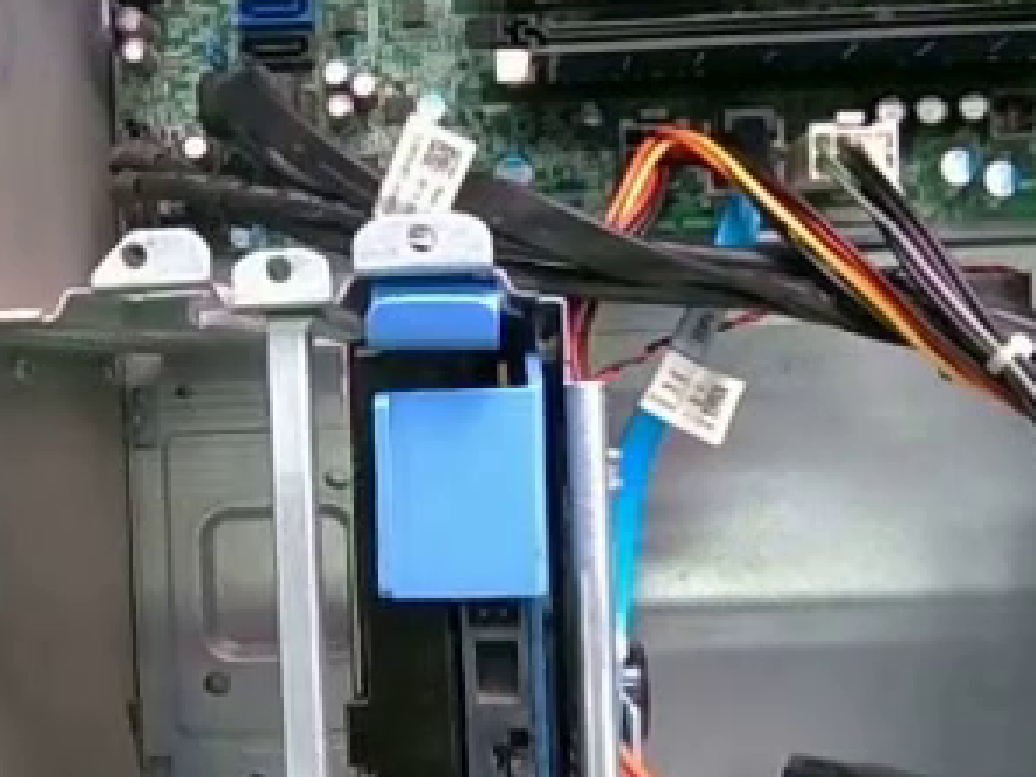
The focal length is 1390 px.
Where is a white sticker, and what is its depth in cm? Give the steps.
Location: (687, 397)
Edge pixels: (651, 379), (734, 416)
Apparent size = √((734 - 651)² + (416 - 379)²) = 91 px
Real size ≈ 1.8 cm
Distance from the camera = focal length × real size / apparent size = 1390 × 1.8 / 91 = 27.5 cm
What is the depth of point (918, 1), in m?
0.303
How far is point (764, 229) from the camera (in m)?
0.271
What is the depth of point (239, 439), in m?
0.329
